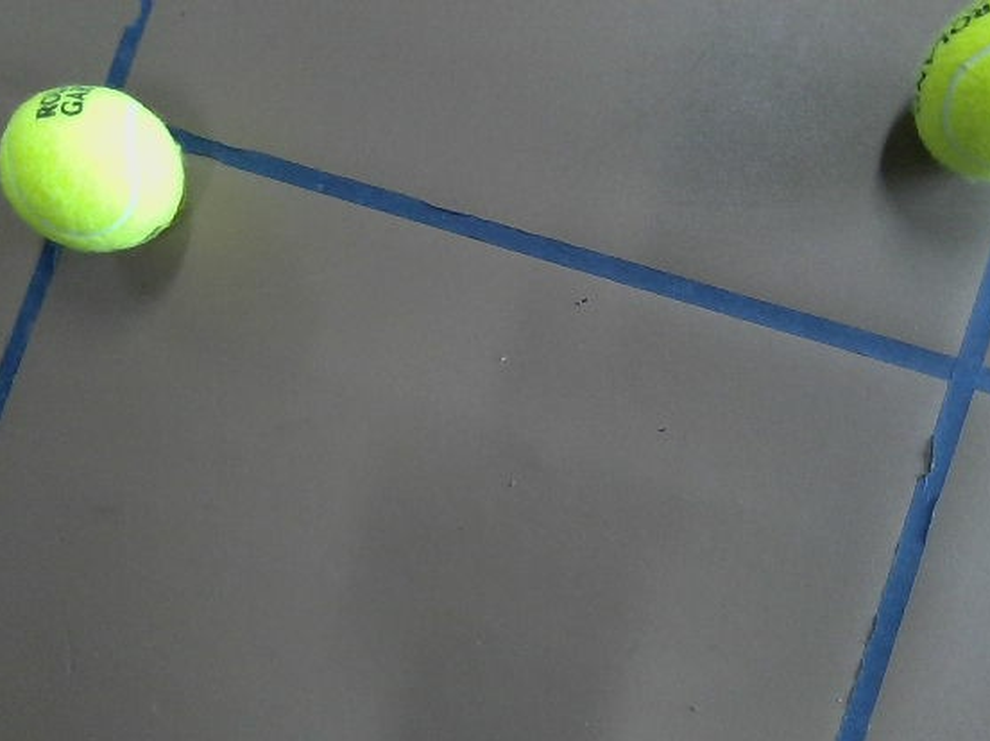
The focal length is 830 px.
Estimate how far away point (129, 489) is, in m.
0.372
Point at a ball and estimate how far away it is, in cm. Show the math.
Pixel: (90, 169)
Opposite edges: (91, 86), (91, 251)
Size in pixels = 251 - 86 = 165 px
Actual size ≈ 6.5 cm
Depth = focal length · actual size / size in pixels = 830 · 6.5 / 165 = 32.7 cm
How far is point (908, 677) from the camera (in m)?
0.333
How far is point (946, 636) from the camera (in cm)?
33.2
